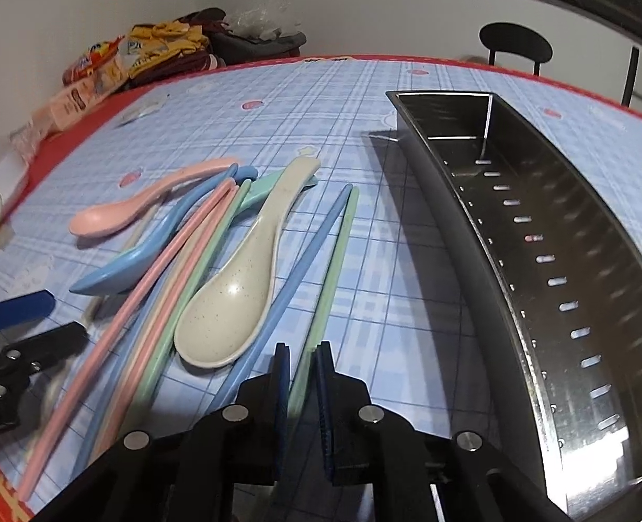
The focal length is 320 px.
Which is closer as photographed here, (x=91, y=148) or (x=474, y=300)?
(x=474, y=300)

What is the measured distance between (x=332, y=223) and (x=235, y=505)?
153 millimetres

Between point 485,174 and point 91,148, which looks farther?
point 91,148

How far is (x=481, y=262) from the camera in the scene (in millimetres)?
110

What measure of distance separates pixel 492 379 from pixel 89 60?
2.979 feet

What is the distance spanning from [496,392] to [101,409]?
173 mm

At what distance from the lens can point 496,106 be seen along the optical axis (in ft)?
0.68

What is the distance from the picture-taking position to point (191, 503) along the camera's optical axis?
42 mm

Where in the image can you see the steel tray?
(470, 257)

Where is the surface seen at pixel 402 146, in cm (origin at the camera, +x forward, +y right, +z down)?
(22.9, 6.2, -8.7)

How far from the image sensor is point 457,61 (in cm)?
41.0

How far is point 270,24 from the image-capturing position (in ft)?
2.69

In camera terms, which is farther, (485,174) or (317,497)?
(485,174)

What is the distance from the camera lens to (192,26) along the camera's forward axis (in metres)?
0.78

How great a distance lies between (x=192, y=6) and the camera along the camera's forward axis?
939 mm

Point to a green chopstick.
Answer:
(329,283)

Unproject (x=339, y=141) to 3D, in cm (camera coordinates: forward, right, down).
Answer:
(25.1, 1.6, -9.8)

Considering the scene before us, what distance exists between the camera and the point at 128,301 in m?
0.14

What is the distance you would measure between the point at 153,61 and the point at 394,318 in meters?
0.87
